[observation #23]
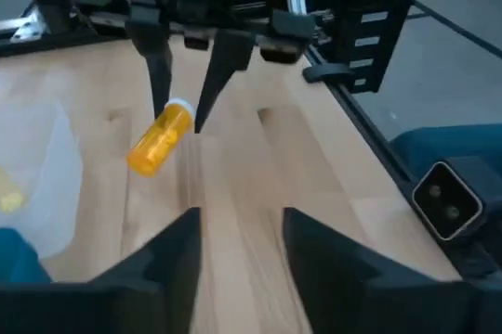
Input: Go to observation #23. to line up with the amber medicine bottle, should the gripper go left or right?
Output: Left.
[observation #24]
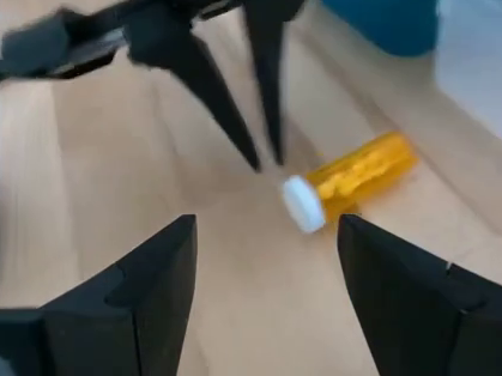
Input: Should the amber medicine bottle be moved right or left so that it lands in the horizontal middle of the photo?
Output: Left.
